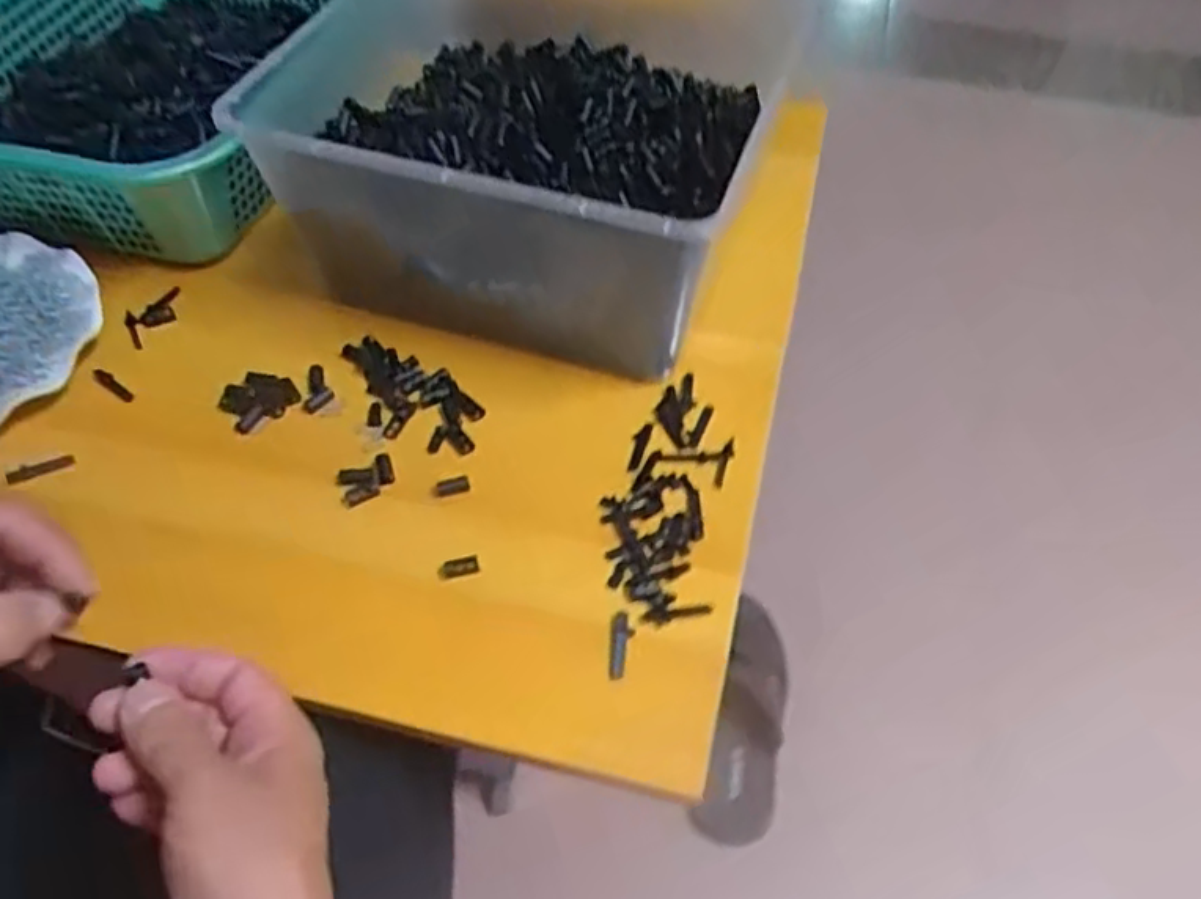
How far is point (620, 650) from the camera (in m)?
0.472
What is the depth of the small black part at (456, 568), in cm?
50.3
